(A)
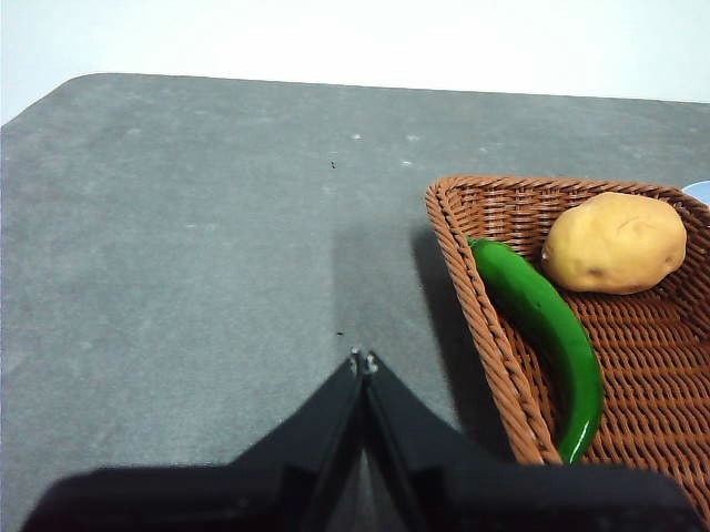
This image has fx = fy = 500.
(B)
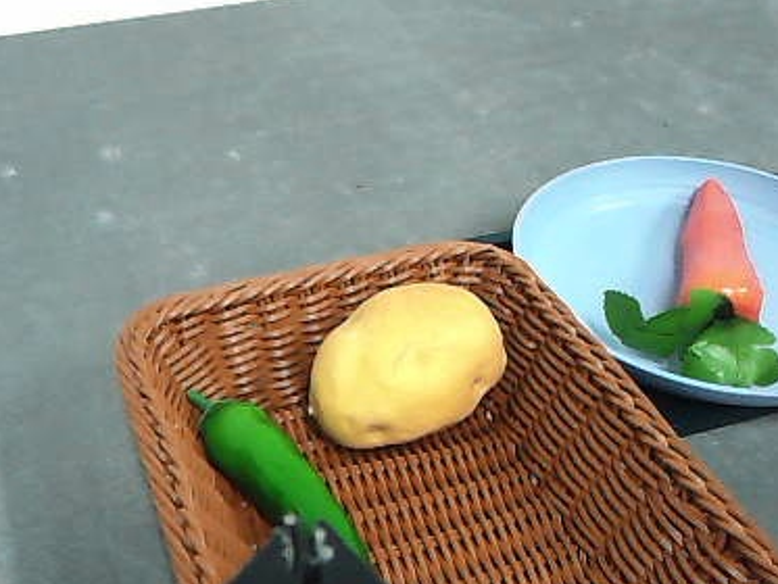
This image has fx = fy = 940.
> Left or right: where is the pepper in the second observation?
left
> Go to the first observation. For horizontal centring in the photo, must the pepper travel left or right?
left
